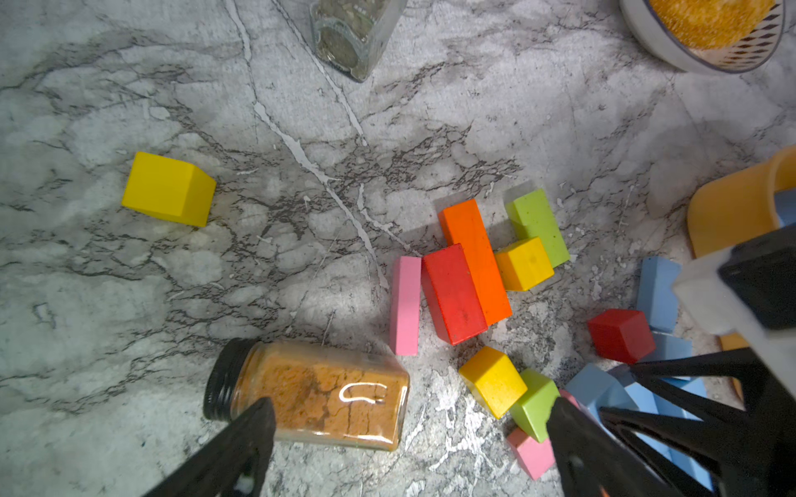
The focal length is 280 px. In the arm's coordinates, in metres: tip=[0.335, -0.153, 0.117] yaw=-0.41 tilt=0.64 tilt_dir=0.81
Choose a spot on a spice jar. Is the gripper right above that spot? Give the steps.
Spice jar: at (318, 396)
Going straight down, the gripper lands at: (376, 359)
Gap right in the picture: about -0.032 m
Gap up in the picture: about -0.014 m
Picture right, in the arm's axes = (cos(yaw), sin(yaw)) = (cos(-0.41), sin(-0.41)) = (0.917, -0.399)
Picture up, in the arm's axes = (-sin(yaw), cos(yaw)) = (0.399, 0.917)
Move = gap right * picture right + gap up * picture up = -0.032 * (0.917, -0.399) + (-0.014) * (0.399, 0.917) = (-0.035, 0.000) m
Goal = tip + move = (0.335, -0.153) + (-0.035, 0.000) = (0.300, -0.153) m
Length of the move = sqrt((-0.035)^2 + 0.000^2) = 0.035 m
Lined up (within 0.02 m)? 0.035 >= 0.02, so no
